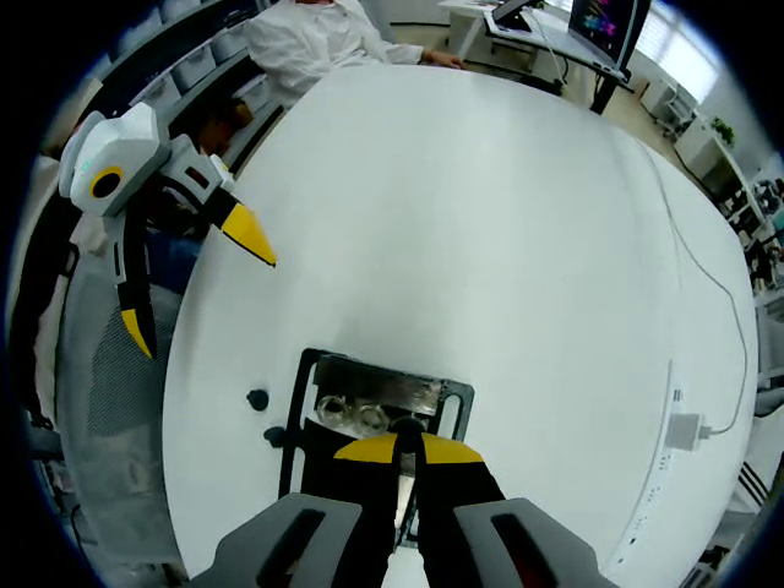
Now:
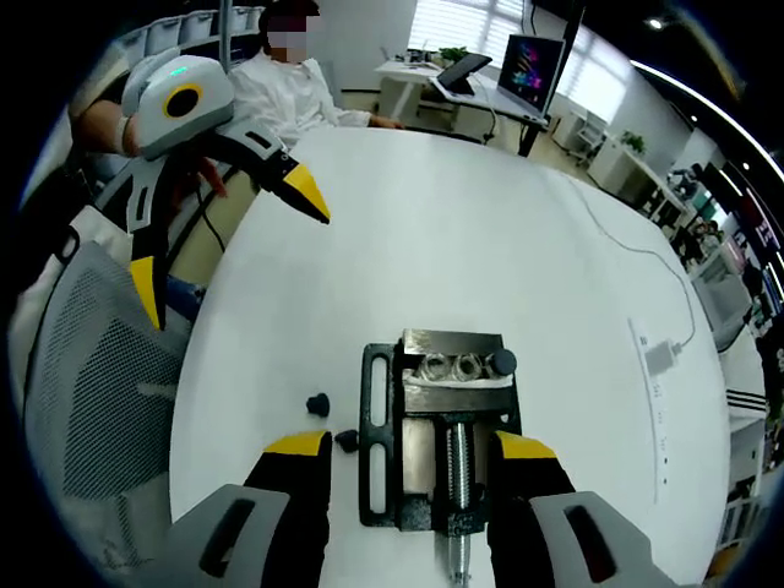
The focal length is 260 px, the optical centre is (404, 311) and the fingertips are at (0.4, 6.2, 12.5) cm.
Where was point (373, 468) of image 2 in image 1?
[295, 464]
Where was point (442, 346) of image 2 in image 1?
[353, 387]
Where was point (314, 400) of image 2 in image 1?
[253, 394]
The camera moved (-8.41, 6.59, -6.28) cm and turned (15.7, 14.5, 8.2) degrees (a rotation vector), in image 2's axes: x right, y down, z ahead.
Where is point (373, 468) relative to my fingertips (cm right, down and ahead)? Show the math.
Match in image 1: (295, 464)
Lens distortion: too large to triangulate
Depth ≈ 17.2 cm
Right of the camera ≈ -2.4 cm
Down from the camera ≈ 12.0 cm
From the fingertips = (right, down, depth) - fingertips = (-2.4, 12.0, 17.2) - (0.4, 6.2, 12.5) = (-2.8, 5.8, 4.7) cm
If I closed now, would that point be between the fingertips? no
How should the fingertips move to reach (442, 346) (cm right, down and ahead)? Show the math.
Match in image 1: (353, 387)
Lens distortion: small
Without the rotation = (353, 387) rotated by (-15.7, -14.5, -8.2) degrees = (287, 499)
Parallax in x = 287 - 442 = -155 px
Pixels from centre = 287 - 404 = -117 px
Depth = (focal length × move right - pixels from centre × move ahead) / parallax = (260 × (-8.41) - (-117) × (-6.28)) / (-155) = (-2186.6 - 734.76) / (-155) = -2921.36 / (-155) = 18.8 cm
Right of the camera = (x - centre x) × depth / focal length = (442 - 404) × 18.8 / 260 = 2.7 cm
Down from the camera = (y - centre y) × depth / focal length = (346 - 311) × 18.8 / 260 = 2.5 cm
From the fingertips = (right, down, depth) - fingertips = (2.7, 2.5, 18.8) - (0.4, 6.2, 12.5) = (2.3, -3.7, 6.3) cm
If I closed now, would that point be between the fingertips? no
